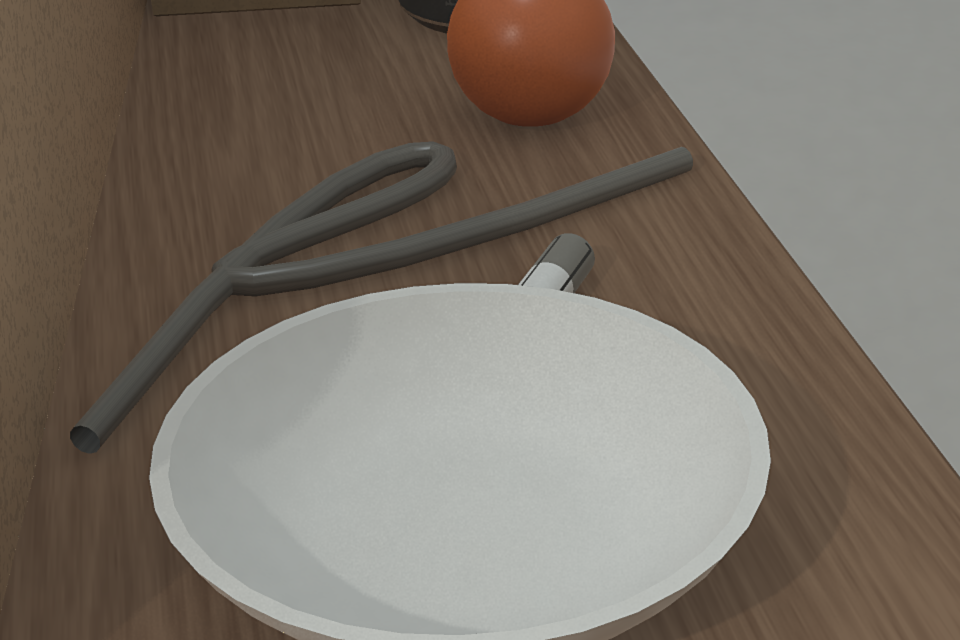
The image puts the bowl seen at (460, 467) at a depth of 29.6 cm.
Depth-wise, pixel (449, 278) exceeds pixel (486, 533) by 8.2 cm.
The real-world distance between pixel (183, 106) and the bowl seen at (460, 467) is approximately 18.8 cm.
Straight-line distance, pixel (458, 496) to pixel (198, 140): 17.2 cm.
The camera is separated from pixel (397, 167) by 40.4 cm.
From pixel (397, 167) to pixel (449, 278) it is 5.2 cm.
